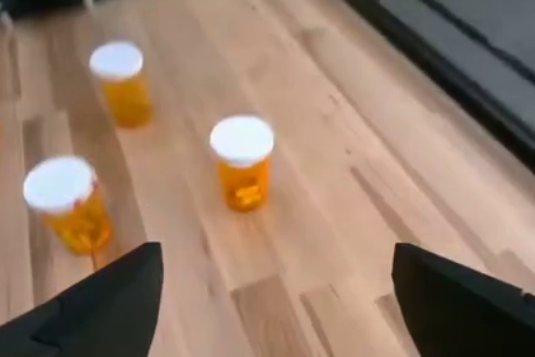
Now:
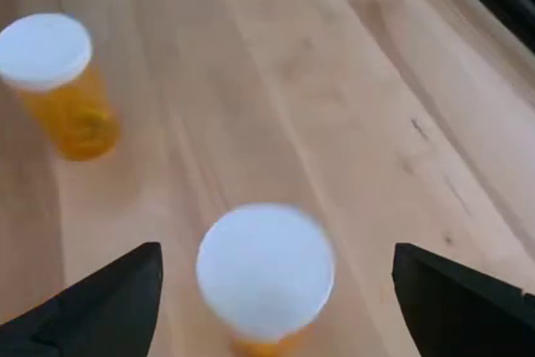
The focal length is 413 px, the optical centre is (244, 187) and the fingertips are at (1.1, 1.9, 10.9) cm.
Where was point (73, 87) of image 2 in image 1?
[132, 81]
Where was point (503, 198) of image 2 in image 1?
[380, 130]
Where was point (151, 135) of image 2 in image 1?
[173, 114]
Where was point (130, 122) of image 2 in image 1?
[158, 108]
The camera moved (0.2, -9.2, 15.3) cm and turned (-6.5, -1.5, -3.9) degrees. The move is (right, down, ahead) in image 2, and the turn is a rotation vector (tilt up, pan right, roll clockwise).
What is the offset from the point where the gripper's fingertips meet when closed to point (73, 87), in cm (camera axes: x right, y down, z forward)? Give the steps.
In image 1: (132, 81)
Lens distortion: small
Corrected for the turn = (132, 81) rotated by (6.5, 1.5, 3.9) degrees = (149, 23)
Parallax in x = 149 - 73 = 76 px
Pixels from centre = 149 - 244 = -95 px
Depth = (focal length · move right - pixels from centre · move ahead) / parallax = (413 · 0.2 - (-95) · 15.3) / 76 = (82.6 - (-1453.5)) / 76 = 1536.1 / 76 = 20.2 cm
Right of the camera = (x - centre x) · depth / focal length = (73 - 244) · 20.2 / 413 = -8.4 cm
Down from the camera = (y - centre y) · depth / focal length = (87 - 187) · 20.2 / 413 = -4.9 cm
From the fingertips = (right, down, depth) - fingertips = (-8.4, -4.9, 20.2) - (1.1, 1.9, 10.9) = (-9.5, -6.8, 9.3) cm
Between the fingers? no
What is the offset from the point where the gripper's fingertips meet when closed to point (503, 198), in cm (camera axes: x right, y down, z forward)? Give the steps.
In image 1: (380, 130)
Lens distortion: small
Corrected for the turn = (380, 130) rotated by (6.5, 1.5, 3.9) degrees = (400, 91)
Parallax in y = 91 - 198 = -107 px
Pixels from centre = 91 - 187 = -96 px
Depth = (focal length · move down - pixels from centre · move ahead) / parallax = (413 · (-9.2) - (-96) · 15.3) / (-107) = (-3799.6 - (-1468.8)) / (-107) = -2330.8 / (-107) = 21.8 cm
Right of the camera = (x - centre x) · depth / focal length = (503 - 244) · 21.8 / 413 = 13.7 cm
Down from the camera = (y - centre y) · depth / focal length = (198 - 187) · 21.8 / 413 = 0.6 cm
From the fingertips = (right, down, depth) - fingertips = (13.7, 0.6, 21.8) - (1.1, 1.9, 10.9) = (12.6, -1.3, 10.9) cm
Between the fingers? no
